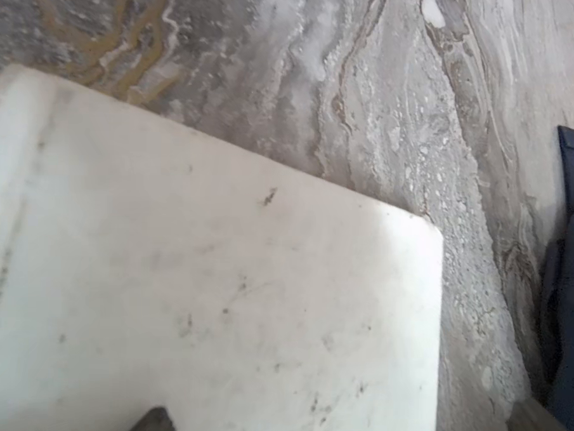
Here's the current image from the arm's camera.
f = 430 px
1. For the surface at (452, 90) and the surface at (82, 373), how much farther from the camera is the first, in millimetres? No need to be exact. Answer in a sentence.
Along the optical axis, the surface at (452, 90) is offset behind the surface at (82, 373) by 116 mm.
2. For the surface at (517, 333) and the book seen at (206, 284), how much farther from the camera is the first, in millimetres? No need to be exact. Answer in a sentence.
Along the optical axis, the surface at (517, 333) is offset behind the book seen at (206, 284) by 126 mm.
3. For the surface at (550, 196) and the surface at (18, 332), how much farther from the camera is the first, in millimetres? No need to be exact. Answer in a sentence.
Along the optical axis, the surface at (550, 196) is offset behind the surface at (18, 332) by 183 mm.
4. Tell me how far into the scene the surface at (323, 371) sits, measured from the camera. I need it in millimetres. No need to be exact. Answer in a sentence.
The camera is separated from the surface at (323, 371) by 126 mm.
